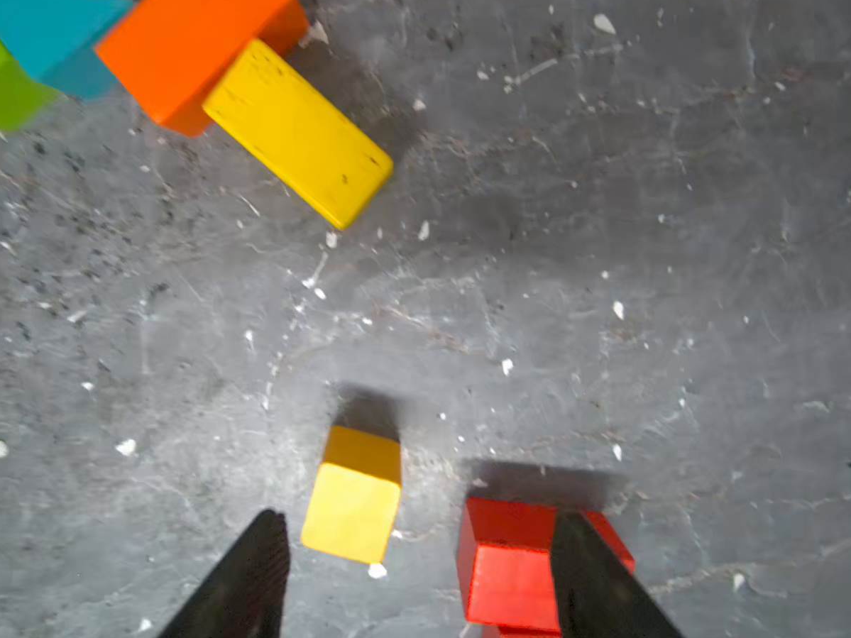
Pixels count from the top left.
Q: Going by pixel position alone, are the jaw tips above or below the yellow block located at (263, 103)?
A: Below.
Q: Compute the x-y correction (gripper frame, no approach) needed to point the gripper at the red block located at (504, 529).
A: 2.7cm to the right; 7.9cm down.
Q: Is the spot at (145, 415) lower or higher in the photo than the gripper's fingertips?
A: Higher.
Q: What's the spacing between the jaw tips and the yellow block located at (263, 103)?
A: 12.6cm.
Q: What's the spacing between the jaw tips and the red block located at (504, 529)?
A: 10.1cm.
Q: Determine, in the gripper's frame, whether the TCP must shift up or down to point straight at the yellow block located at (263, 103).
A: Up.
